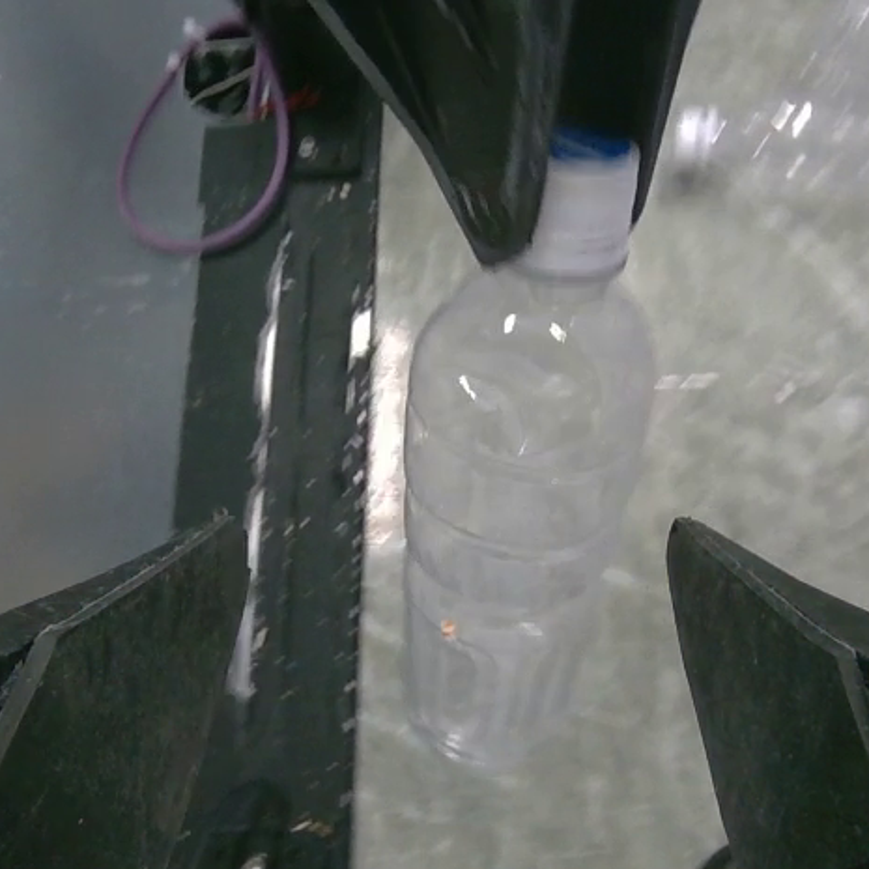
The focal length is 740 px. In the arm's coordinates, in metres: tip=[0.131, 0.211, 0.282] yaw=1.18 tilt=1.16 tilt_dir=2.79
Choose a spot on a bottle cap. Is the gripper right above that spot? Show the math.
Bottle cap: at (585, 219)
Where the gripper would land: (525, 612)
Error right in the picture ≈ 0.028 m
Error up in the picture ≈ 0.060 m
Picture right, in the arm's axes = (cos(yaw), sin(yaw)) = (cos(1.18), sin(1.18)) = (0.381, 0.925)
Picture up, in the arm's axes = (-sin(yaw), cos(yaw)) = (-0.925, 0.381)
Move = error right * picture right + error up * picture up = 0.028 * (0.381, 0.925) + 0.060 * (-0.925, 0.381) = (-0.045, 0.049) m
Target = tip + move = (0.131, 0.211) + (-0.045, 0.049) = (0.086, 0.260) m
Distance to move = sqrt((-0.045)^2 + 0.049^2) = 0.067 m
Lined up (within 0.02 m)? 0.067 >= 0.02, so no
